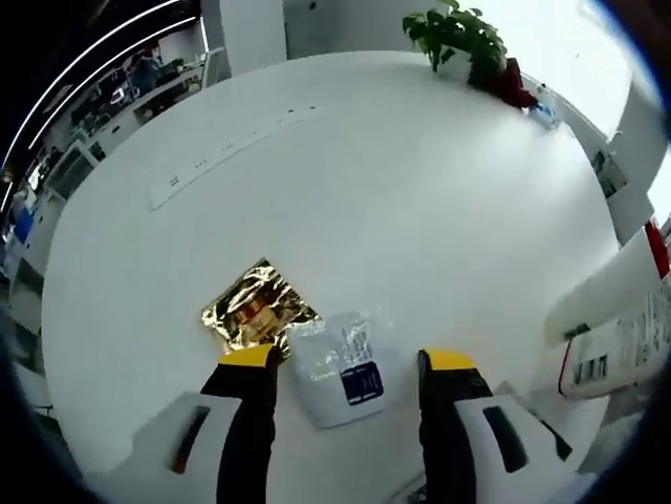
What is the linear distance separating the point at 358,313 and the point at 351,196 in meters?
0.098

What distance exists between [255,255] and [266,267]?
0.016m

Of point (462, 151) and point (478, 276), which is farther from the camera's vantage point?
point (462, 151)

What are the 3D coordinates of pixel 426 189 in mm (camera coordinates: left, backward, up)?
(-80, -190, 58)

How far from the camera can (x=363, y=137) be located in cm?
23.9

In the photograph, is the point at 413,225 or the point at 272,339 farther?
the point at 413,225

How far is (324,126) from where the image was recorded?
0.837 feet

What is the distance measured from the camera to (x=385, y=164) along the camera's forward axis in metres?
0.209

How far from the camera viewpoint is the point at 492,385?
99mm

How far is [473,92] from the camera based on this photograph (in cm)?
44.1

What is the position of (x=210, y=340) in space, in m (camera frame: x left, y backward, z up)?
(0.086, -0.120, -0.058)

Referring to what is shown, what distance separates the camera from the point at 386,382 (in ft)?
0.353

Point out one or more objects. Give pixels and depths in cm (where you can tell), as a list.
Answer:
- power strip (225,152): 23.4 cm
- potted plant (461,43)

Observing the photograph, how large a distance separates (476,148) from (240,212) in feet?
0.993

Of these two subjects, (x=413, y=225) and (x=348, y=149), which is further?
(x=348, y=149)

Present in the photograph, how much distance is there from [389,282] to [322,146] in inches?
6.70

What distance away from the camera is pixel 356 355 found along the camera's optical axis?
0.112 meters

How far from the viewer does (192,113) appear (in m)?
0.359
